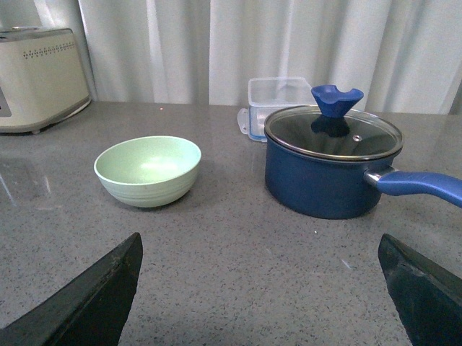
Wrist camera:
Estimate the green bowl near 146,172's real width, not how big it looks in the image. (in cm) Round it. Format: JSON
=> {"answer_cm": 12}
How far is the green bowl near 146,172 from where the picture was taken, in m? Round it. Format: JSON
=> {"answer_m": 0.42}
